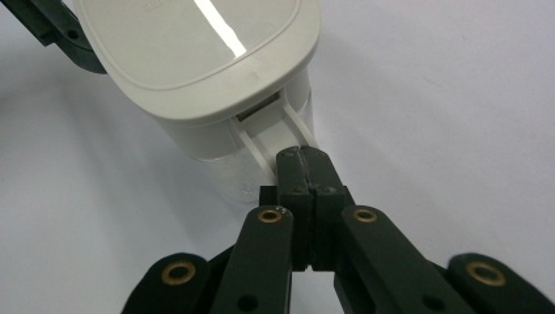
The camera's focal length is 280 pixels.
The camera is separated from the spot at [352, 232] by 6.8 centimeters.
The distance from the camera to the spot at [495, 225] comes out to 15.7 centimeters.
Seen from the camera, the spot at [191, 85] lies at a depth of 10.3 centimeters.
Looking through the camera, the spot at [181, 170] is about 20.8 centimeters away.
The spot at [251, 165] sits 13.1 centimeters from the camera.
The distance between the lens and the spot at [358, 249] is 6.3 centimeters.
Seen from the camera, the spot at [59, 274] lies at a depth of 18.6 centimeters.
